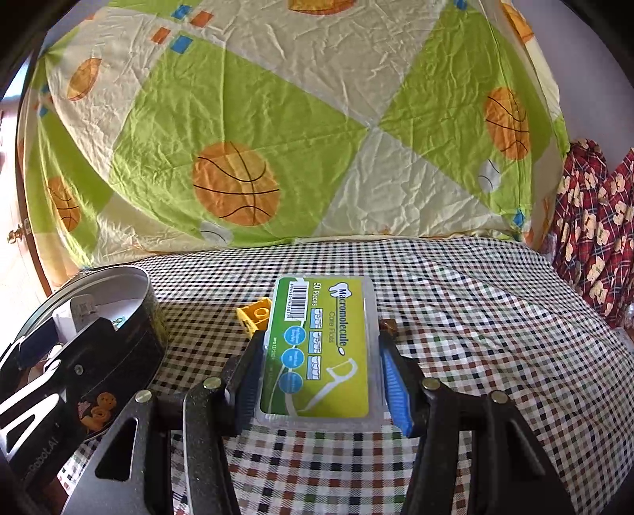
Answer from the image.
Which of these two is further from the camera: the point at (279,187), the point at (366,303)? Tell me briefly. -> The point at (279,187), I'd say.
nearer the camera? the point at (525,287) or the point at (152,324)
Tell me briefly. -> The point at (152,324).
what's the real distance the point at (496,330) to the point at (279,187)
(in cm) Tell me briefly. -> Straight line: 38 cm.
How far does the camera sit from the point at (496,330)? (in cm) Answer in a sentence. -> I'd estimate 22 cm.
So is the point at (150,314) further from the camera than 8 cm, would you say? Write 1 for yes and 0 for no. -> 1
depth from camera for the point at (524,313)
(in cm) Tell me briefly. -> Depth: 23 cm.
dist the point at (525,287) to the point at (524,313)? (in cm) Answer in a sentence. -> They're about 8 cm apart.
